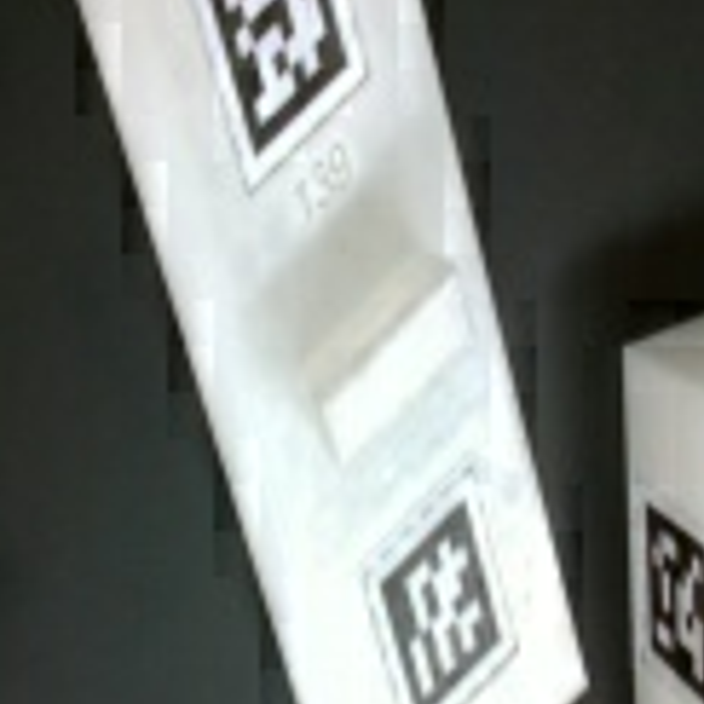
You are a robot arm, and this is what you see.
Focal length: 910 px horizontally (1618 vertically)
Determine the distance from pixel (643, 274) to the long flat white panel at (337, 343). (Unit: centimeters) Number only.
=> 7.7
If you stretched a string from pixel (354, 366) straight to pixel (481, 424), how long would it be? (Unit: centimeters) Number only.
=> 3.8
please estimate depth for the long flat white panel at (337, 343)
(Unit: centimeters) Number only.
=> 16.8
